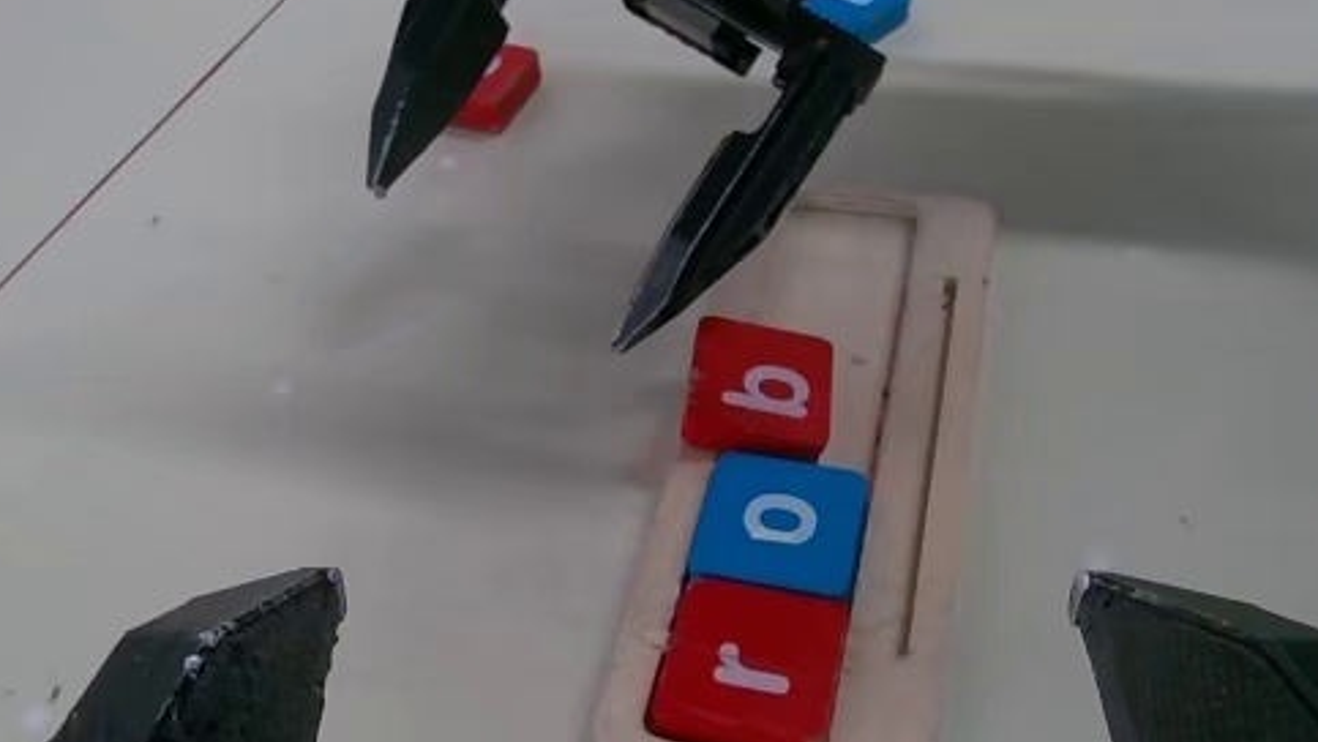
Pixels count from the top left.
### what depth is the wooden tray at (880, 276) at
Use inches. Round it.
10 inches

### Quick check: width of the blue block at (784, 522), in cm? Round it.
3 centimetres

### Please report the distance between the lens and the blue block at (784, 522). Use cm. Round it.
20 centimetres

